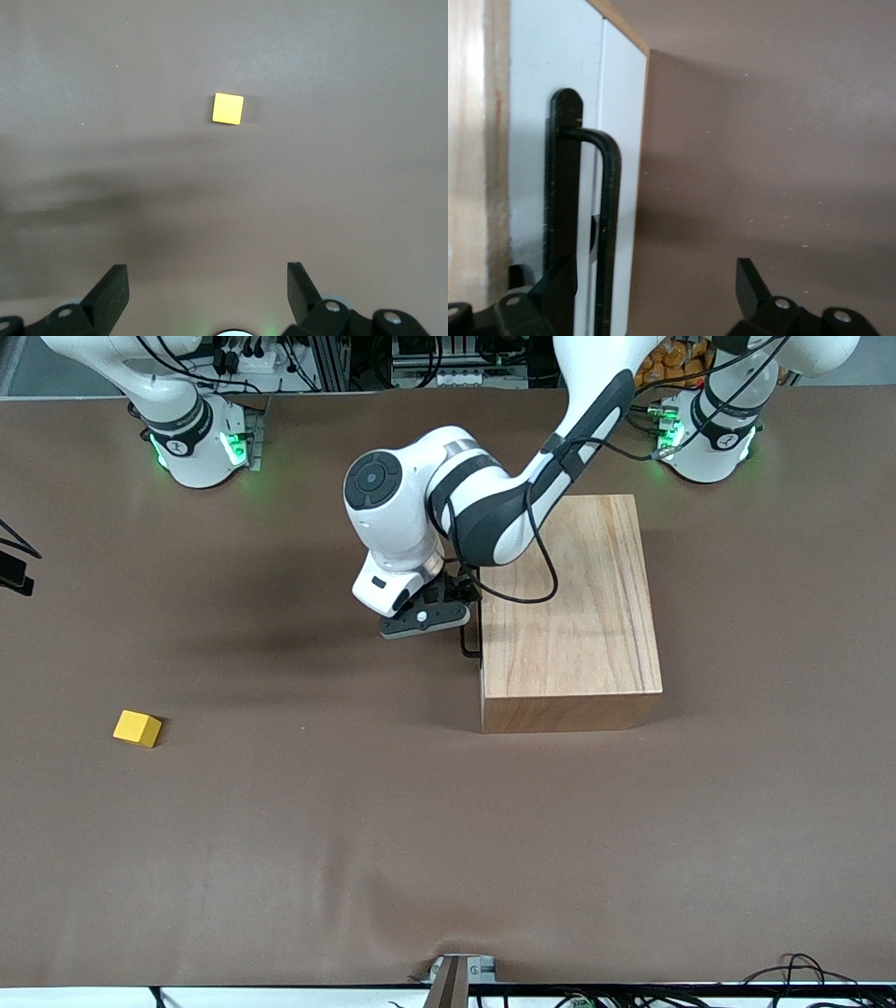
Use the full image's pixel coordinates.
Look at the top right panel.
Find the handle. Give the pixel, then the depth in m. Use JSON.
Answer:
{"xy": [606, 231], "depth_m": 0.140}

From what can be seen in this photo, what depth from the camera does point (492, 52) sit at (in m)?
0.104

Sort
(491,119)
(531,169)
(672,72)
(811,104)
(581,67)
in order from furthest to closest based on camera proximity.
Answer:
(672,72)
(811,104)
(581,67)
(531,169)
(491,119)

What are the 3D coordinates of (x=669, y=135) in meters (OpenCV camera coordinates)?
(-0.006, -0.040, 0.304)

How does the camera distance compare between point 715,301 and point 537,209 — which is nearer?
point 537,209

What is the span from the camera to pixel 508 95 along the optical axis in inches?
4.54

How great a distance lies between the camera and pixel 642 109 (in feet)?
0.990

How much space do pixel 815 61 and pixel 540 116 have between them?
25.7 cm

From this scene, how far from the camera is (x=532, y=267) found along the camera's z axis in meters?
0.144

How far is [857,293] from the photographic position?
288mm

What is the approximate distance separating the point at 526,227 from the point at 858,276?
0.321m

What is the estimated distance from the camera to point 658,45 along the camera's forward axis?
0.293m

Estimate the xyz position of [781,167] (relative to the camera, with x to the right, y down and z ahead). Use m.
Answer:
(0.114, -0.004, 0.286)

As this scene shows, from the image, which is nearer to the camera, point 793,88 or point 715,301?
point 793,88

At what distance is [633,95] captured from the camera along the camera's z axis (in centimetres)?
26.5

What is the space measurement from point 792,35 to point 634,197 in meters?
0.237

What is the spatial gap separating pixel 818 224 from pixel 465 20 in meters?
0.317

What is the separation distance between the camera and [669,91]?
29.8cm
